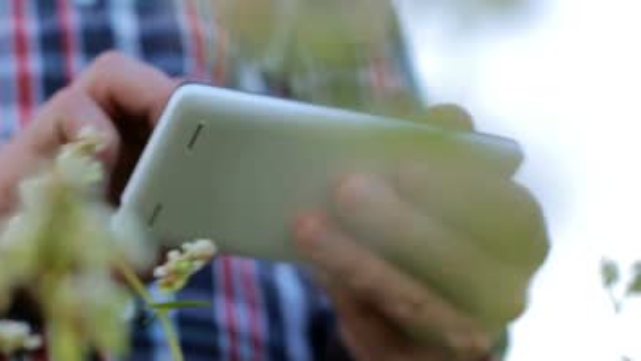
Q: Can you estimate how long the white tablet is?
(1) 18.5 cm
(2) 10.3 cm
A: (1) 18.5 cm
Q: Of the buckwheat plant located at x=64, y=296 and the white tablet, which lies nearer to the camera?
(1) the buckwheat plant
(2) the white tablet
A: (1) the buckwheat plant
